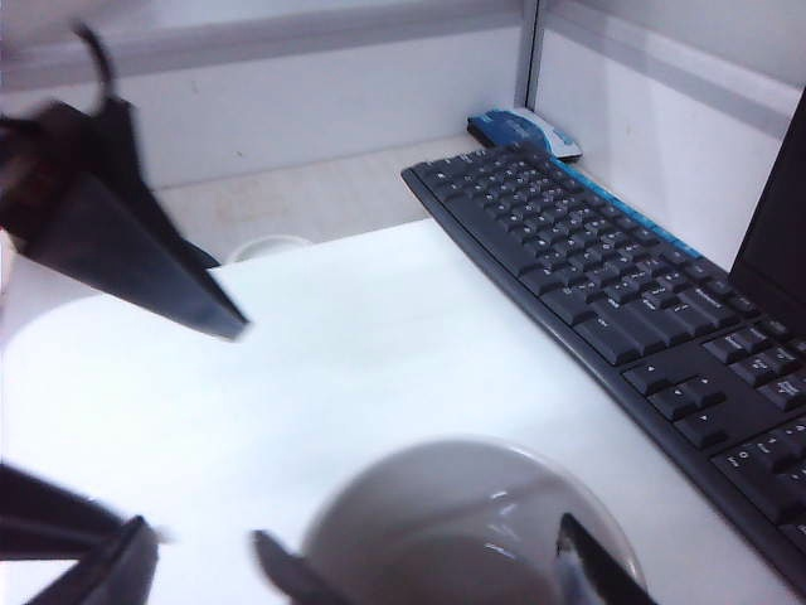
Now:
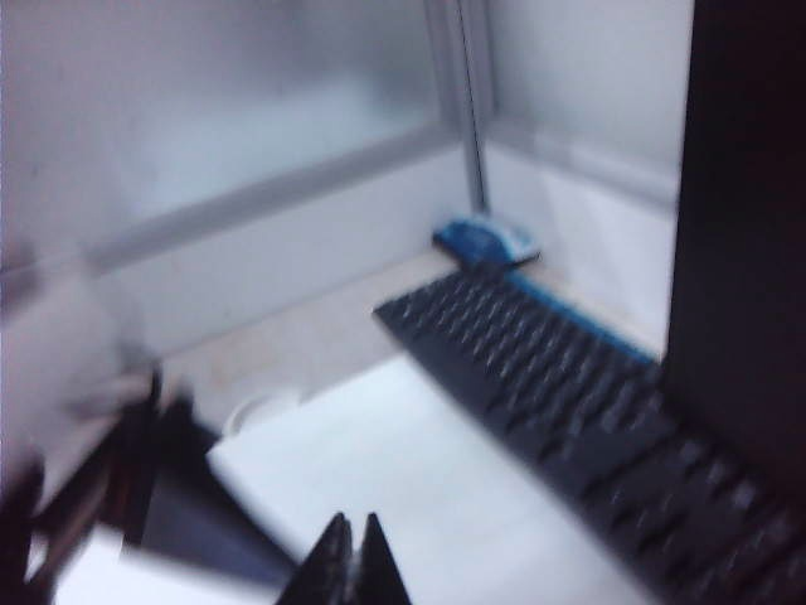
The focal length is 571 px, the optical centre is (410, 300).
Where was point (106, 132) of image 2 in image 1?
out of view
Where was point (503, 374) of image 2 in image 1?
[540, 244]
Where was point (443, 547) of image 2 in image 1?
[456, 393]
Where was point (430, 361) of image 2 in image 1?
[461, 221]
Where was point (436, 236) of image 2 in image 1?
[472, 120]
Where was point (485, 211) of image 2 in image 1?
[528, 108]
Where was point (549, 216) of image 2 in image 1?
[603, 112]
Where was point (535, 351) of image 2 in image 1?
[577, 228]
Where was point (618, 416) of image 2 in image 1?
[662, 298]
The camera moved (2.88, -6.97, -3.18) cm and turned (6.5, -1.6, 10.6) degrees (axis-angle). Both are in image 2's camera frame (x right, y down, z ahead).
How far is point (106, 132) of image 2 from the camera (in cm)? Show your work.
In image 1: out of view, so can't triangulate
Estimated depth ≈ 59.1 cm
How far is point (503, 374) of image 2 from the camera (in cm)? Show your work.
In image 1: (540, 244)
Lens distortion: small
With the camera's turn undone = (540, 244) rotated by (-6.5, 1.6, -10.6) degrees = (549, 284)
Disparity in y = 284 − 374 = -90 px
Pixels from centre = 284 − 300 = -16 px
Depth = (focal length × move down − pixels from centre × move ahead) ÷ disparity = (571 × (-6.97) − (-16) × (-3.18)) ÷ (-90) = (-3979.87 − 50.88) ÷ (-90) = -4030.75 ÷ (-90) = 44.8 cm
